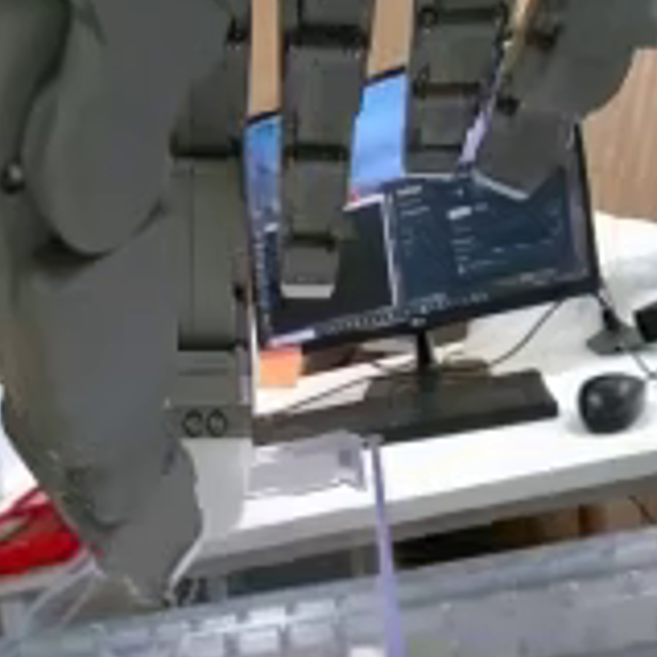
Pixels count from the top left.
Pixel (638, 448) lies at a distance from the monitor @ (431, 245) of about 426 millimetres.
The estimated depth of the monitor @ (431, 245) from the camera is 905 millimetres.
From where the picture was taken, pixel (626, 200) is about 2319 millimetres away.
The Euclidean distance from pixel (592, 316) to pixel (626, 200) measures 1540 millimetres.
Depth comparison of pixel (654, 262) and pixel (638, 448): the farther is pixel (654, 262).
